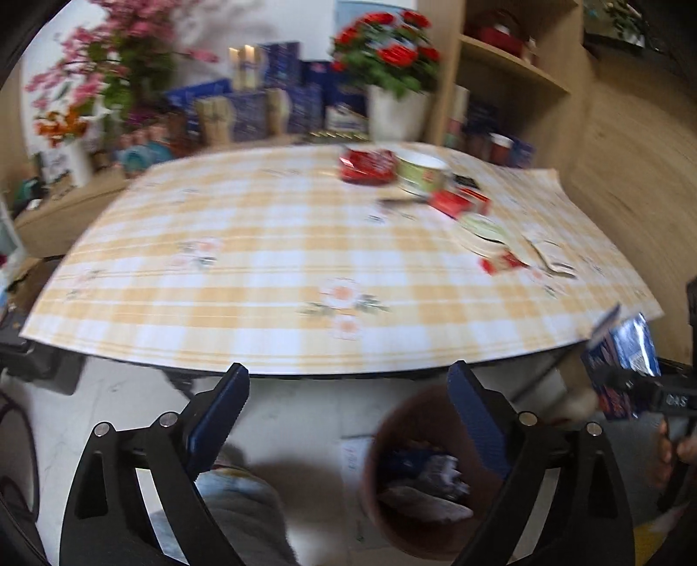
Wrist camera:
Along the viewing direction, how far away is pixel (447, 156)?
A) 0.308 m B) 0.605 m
B)

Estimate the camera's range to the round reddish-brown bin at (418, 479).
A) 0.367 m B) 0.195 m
A)

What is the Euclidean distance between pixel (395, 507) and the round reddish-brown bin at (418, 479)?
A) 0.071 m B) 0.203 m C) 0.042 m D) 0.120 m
A)

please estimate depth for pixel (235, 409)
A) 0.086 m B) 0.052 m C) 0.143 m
A)

